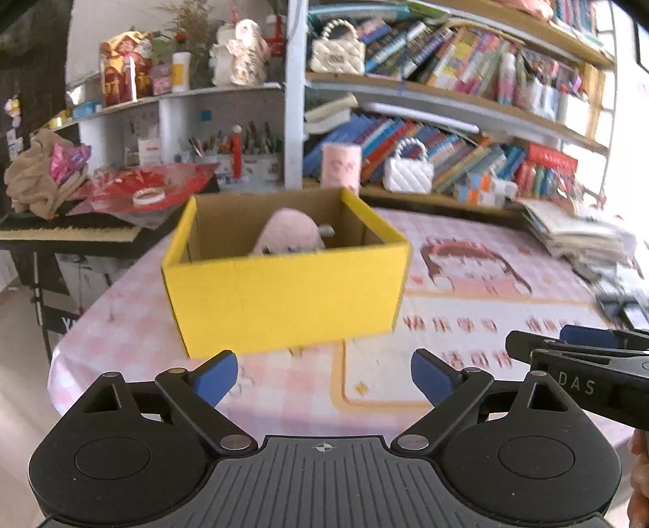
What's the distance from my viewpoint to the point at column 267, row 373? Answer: ~29.4cm
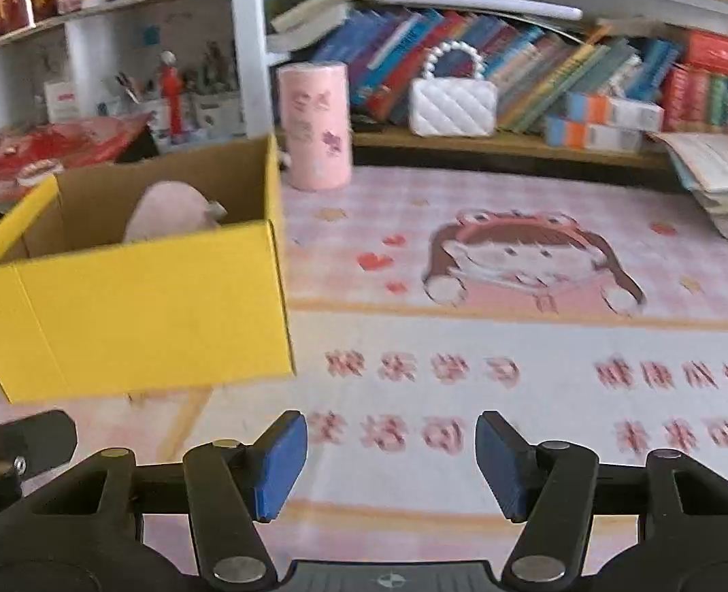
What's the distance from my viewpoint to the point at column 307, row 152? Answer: ~62.8cm
